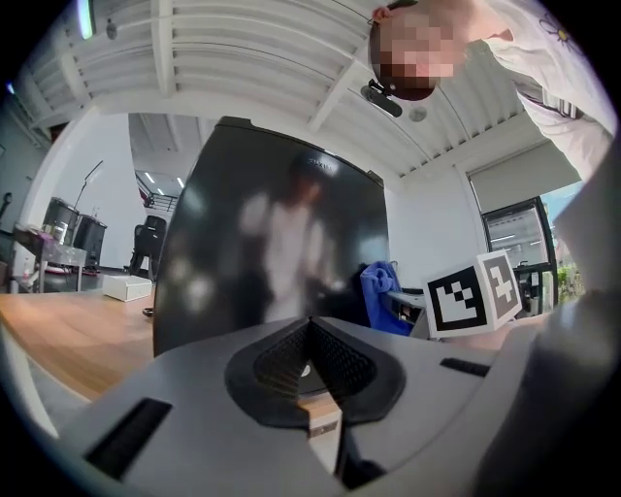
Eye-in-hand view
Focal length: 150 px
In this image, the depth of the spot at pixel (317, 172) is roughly 10.3 inches.
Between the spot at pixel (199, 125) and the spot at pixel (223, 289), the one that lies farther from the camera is the spot at pixel (199, 125).
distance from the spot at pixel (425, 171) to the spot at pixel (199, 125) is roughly 234.7 inches
